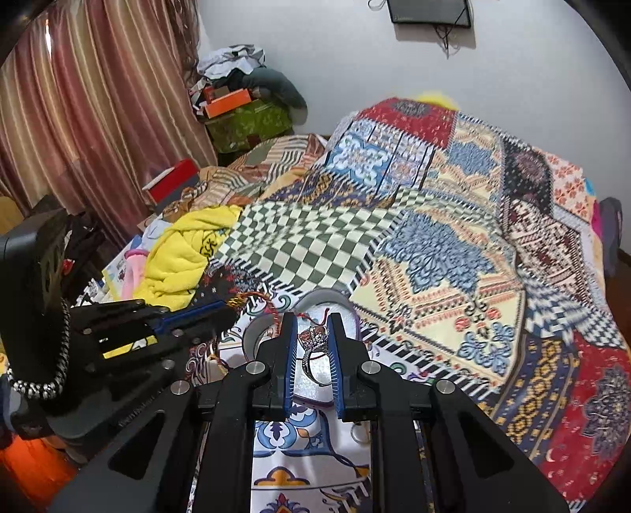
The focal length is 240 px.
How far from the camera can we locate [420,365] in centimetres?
17.3

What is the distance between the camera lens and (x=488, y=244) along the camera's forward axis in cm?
25.4

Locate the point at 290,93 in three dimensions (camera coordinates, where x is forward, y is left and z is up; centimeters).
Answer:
(130.2, 11.4, 107.9)

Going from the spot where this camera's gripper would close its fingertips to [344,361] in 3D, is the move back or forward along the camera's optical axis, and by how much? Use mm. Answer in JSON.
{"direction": "back", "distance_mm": 47}

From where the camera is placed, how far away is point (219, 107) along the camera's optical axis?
1182 mm

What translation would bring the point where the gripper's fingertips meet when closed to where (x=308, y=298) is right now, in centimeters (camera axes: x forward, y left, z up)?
(8.2, 0.0, 0.4)

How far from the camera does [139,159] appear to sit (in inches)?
50.77

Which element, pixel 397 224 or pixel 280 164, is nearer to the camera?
pixel 397 224

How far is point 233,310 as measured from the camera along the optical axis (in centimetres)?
16.5

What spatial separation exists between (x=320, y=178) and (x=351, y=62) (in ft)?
3.728

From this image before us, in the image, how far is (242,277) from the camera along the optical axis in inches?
10.93

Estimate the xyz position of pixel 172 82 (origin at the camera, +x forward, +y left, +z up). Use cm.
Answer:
(118.9, 97.0, 127.3)

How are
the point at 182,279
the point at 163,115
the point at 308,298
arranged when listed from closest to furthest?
the point at 308,298 → the point at 182,279 → the point at 163,115

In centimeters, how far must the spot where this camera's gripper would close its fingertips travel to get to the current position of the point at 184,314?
8.4

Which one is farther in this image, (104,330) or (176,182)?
(176,182)

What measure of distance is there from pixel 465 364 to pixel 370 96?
146.5 centimetres

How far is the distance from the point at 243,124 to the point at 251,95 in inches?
7.69

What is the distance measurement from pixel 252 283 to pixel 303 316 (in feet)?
0.302

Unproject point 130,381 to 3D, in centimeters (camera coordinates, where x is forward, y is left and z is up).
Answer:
(8.6, 8.8, -6.0)

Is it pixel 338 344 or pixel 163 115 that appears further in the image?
pixel 163 115

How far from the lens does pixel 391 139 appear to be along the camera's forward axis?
0.489m

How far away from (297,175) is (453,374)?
565mm

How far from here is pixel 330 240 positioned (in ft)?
0.854

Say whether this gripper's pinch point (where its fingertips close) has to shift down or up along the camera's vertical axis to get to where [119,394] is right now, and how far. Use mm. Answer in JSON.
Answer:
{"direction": "down", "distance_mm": 28}

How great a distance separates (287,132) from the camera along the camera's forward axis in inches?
63.54

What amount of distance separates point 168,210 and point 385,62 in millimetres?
1287

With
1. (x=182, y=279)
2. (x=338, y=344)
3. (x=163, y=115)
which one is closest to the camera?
(x=338, y=344)
